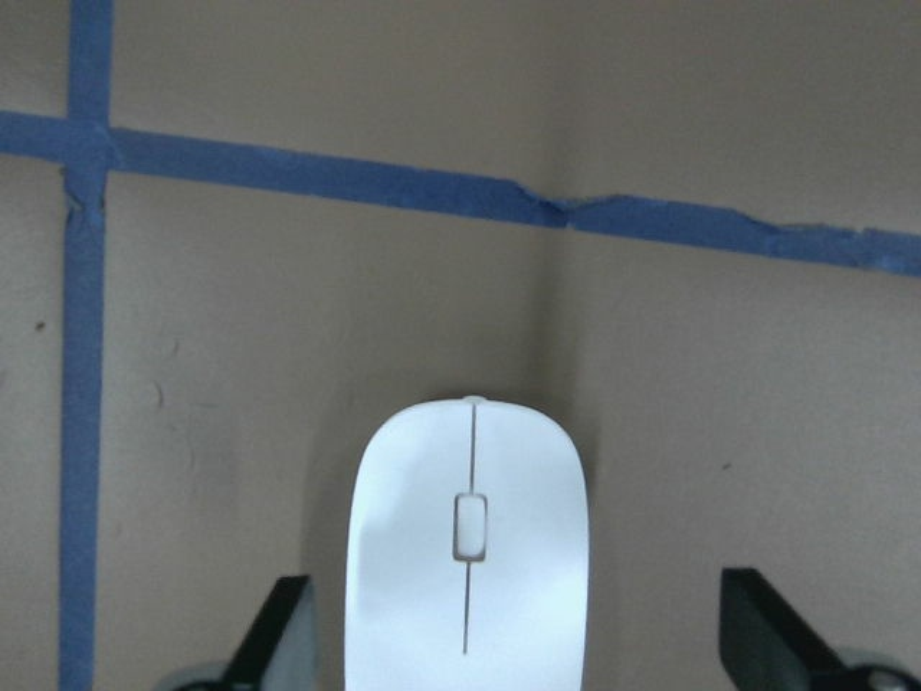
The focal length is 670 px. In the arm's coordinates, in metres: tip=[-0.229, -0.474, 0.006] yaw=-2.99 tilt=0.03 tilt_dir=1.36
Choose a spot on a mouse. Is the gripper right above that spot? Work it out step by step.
Mouse: at (468, 553)
Where the gripper would land: (512, 582)
Gap right in the picture ≈ -0.011 m
Gap up in the picture ≈ 0.008 m
Picture right, in the arm's axes = (cos(yaw), sin(yaw)) = (cos(-2.99), sin(-2.99)) = (-0.989, -0.151)
Picture up, in the arm's axes = (-sin(yaw), cos(yaw)) = (0.151, -0.989)
Move = gap right · picture right + gap up · picture up = -0.011 · (-0.989, -0.151) + 0.008 · (0.151, -0.989) = (0.012, -0.006) m
Goal = tip + move = (-0.229, -0.474) + (0.012, -0.006) = (-0.217, -0.480) m
Length of the move = √(0.012² + (-0.006)²) = 0.013 m
Lined up (within 0.02 m)? 0.013 < 0.02, so yes
